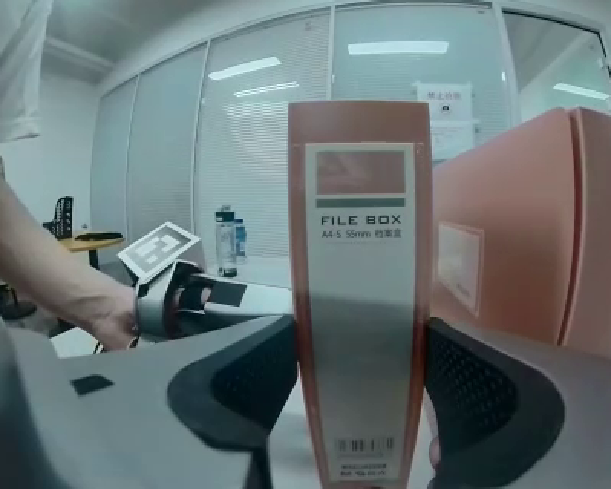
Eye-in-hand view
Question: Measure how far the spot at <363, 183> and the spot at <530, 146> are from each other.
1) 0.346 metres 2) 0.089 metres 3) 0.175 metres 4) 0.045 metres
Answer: 2

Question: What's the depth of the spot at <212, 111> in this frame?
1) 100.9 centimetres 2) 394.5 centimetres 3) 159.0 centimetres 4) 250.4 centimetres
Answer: 3

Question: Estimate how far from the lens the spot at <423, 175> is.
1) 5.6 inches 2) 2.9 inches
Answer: 2

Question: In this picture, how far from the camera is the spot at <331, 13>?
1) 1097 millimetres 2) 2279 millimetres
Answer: 1

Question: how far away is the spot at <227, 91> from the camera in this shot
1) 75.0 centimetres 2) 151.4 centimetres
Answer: 2

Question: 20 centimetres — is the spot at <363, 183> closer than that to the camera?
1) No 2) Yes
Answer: 2

